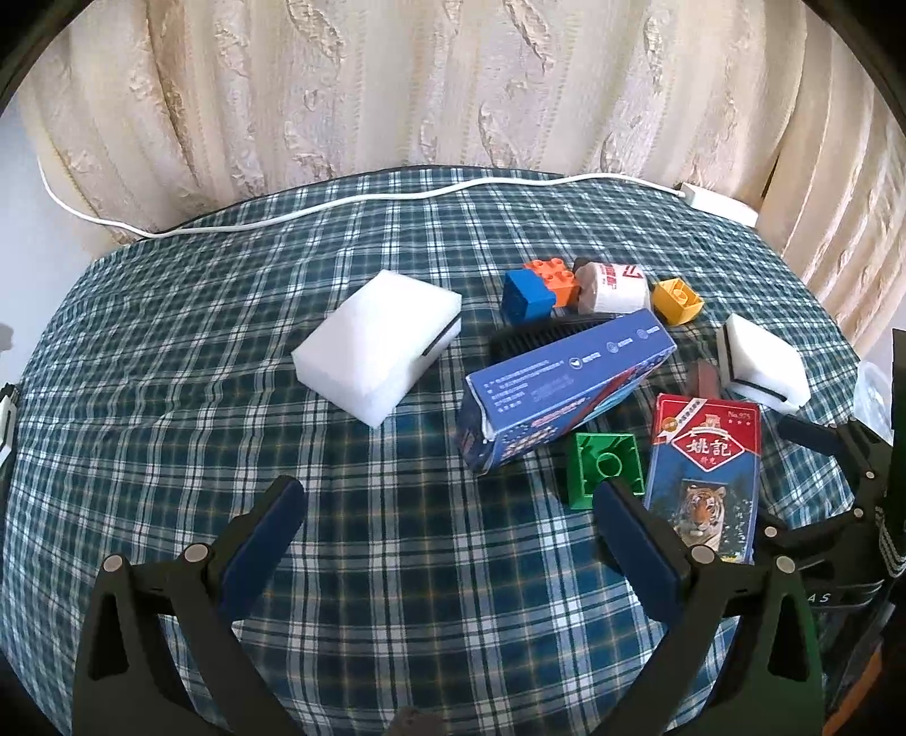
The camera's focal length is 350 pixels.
Say which is more distant from the camera: the green brick seen at (606, 467) or the tiger seen at (705, 476).

the green brick

Say which is more distant from the camera: the blue plaid tablecloth seen at (170, 397) or the blue glove box seen at (567, 391).

the blue plaid tablecloth

The white sponge seen at (380, 346) — how long is it? No need to be exact.

9cm

